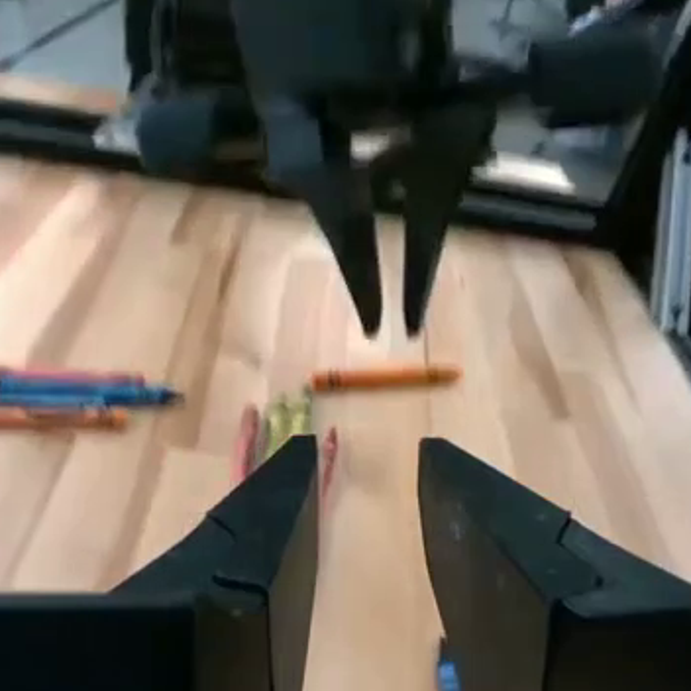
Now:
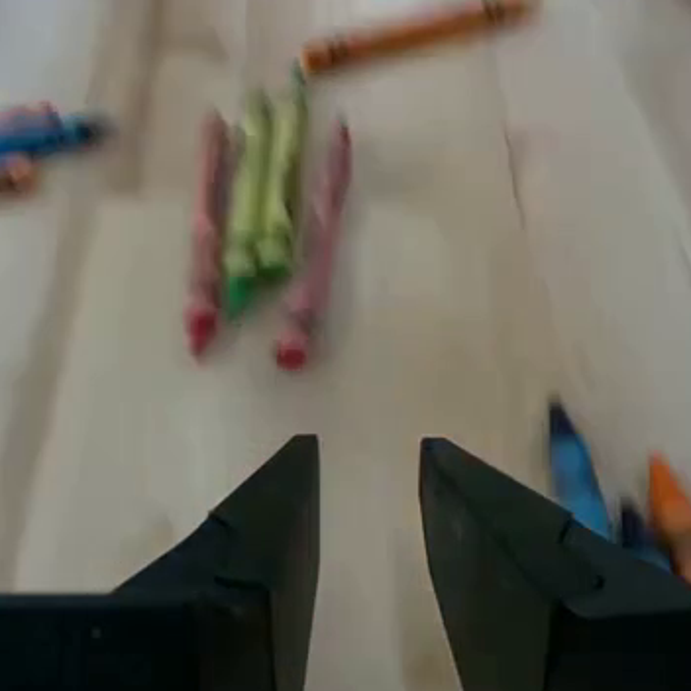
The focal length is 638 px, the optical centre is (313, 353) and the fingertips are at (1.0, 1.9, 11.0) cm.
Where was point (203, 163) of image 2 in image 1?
[240, 437]
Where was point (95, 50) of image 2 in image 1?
[173, 338]
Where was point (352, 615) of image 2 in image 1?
out of view
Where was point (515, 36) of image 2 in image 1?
[444, 394]
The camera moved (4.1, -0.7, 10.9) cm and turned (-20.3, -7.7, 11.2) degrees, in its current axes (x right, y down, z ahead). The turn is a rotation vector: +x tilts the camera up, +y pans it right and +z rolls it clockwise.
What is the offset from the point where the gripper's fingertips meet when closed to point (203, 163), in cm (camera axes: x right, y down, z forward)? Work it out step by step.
Match in image 1: (240, 437)
Lens distortion: small
Without the rotation = (240, 437) rotated by (20.3, 7.7, -11.2) degrees = (321, 214)
Shift in x = 321 - 203 = 118 px
Pixels from centre = 321 - 313 = 8 px
Depth = (focal length * move right - pixels from centre * move ahead) / shift = (638 * 4.1 - 8 * 10.9) / 118 = (2615.8 - 87.2) / 118 = 2528.6 / 118 = 21.4 cm
Right of the camera = (x - centre x) * depth / focal length = (203 - 313) * 21.4 / 638 = -3.7 cm
Down from the camera = (y - centre y) * depth / focal length = (163 - 353) * 21.4 / 638 = -6.4 cm
Offset = (right, down, depth) - fingertips = (-3.7, -6.4, 21.4) - (1.0, 1.9, 11.0) = (-4.7, -8.3, 10.4) cm
Between the fingers? no
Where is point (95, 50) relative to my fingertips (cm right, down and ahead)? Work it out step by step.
Match in image 1: (173, 338)
Lens distortion: small
Without the rotation = (173, 338) rotated by (20.3, 7.7, -11.2) degrees = (232, 125)
Shift in x = 232 - 95 = 137 px
Pixels from centre = 232 - 313 = -81 px
Depth = (focal length * move right - pixels from centre * move ahead) / shift = (638 * 4.1 - (-81) * 10.9) / 137 = (2615.8 - (-882.9)) / 137 = 3498.7 / 137 = 25.5 cm
Right of the camera = (x - centre x) * depth / focal length = (95 - 313) * 25.5 / 638 = -8.7 cm
Down from the camera = (y - centre y) * depth / focal length = (50 - 353) * 25.5 / 638 = -12.1 cm
Offset = (right, down, depth) - fingertips = (-8.7, -12.1, 25.5) - (1.0, 1.9, 11.0) = (-9.7, -14.0, 14.5) cm
Between the fingers? no
